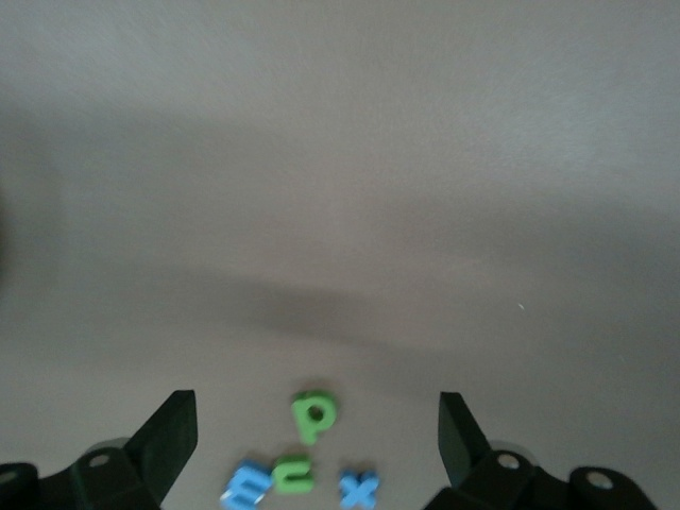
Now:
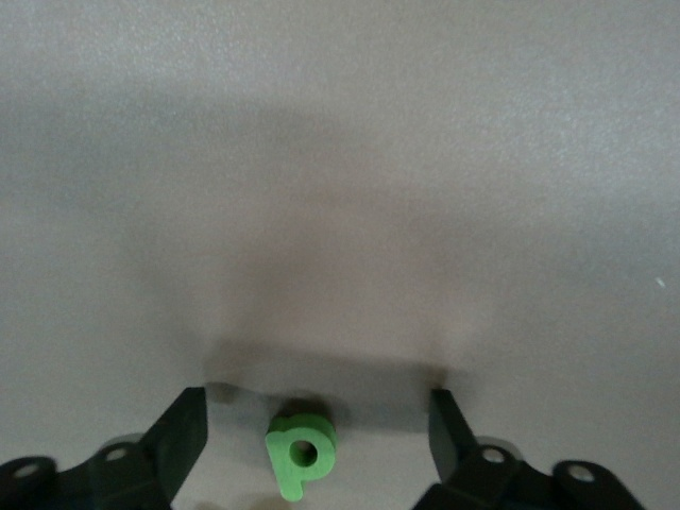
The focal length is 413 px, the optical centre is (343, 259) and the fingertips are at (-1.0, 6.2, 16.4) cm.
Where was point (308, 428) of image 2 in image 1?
[318, 397]
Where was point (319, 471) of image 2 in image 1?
[326, 423]
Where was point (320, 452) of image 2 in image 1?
[326, 412]
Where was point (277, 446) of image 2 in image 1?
[299, 410]
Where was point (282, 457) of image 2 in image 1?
[302, 417]
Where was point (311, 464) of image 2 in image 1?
[321, 420]
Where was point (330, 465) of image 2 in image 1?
[333, 420]
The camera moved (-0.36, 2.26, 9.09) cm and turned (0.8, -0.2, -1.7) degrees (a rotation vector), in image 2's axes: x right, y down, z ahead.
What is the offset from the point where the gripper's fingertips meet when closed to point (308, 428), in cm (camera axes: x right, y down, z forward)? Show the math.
In image 1: (318, 397)
Lens distortion: small
Corrected for the turn = (318, 397) rotated by (-0.8, 0.2, 1.7) degrees = (315, 403)
Shift in y = 403 - 428 = -25 px
Pixels from centre = 403 - 259 = 144 px
Depth = (focal length × move down - pixels from centre × move ahead) / shift = (413 × 2.26 - 144 × 9.09) / (-25) = (933.38 - 1308.96) / (-25) = -375.58 / (-25) = 15.0 cm
Right of the camera = (x - centre x) × depth / focal length = (308 - 343) × 15.0 / 413 = -1.3 cm
Down from the camera = (y - centre y) × depth / focal length = (428 - 259) × 15.0 / 413 = 6.1 cm
Offset = (right, down, depth) - fingertips = (-1.3, 6.1, 15.0) - (-1.0, 6.2, 16.4) = (-0.3, -0.1, -1.4) cm
Would closing now pinch that exact spot? yes
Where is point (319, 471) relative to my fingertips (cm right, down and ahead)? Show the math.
In image 1: (326, 423)
Lens distortion: small
Corrected for the turn = (326, 423) rotated by (-0.8, 0.2, 1.7) degrees = (322, 429)
Shift in y = 429 - 471 = -42 px
Pixels from centre = 429 - 259 = 170 px
Depth = (focal length × move down - pixels from centre × move ahead) / shift = (413 × 2.26 - 170 × 9.09) / (-42) = (933.38 - 1545.3) / (-42) = -611.92 / (-42) = 14.6 cm
Right of the camera = (x - centre x) × depth / focal length = (319 - 343) × 14.6 / 413 = -0.8 cm
Down from the camera = (y - centre y) × depth / focal length = (471 - 259) × 14.6 / 413 = 7.5 cm
Offset = (right, down, depth) - fingertips = (-0.8, 7.5, 14.6) - (-1.0, 6.2, 16.4) = (0.2, 1.3, -1.8) cm
Would closing now pinch that exact spot? maybe
